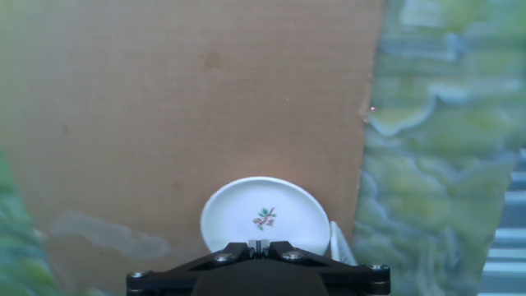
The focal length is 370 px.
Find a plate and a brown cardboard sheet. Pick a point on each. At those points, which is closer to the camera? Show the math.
Plate: pixel (261, 208), depth ≈ 29.7 cm
Brown cardboard sheet: pixel (179, 95), depth ≈ 26.2 cm
Compare the depths: 26.2 < 29.7
Answer: brown cardboard sheet
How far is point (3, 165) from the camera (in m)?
0.314
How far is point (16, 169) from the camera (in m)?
0.315
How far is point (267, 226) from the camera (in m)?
0.307
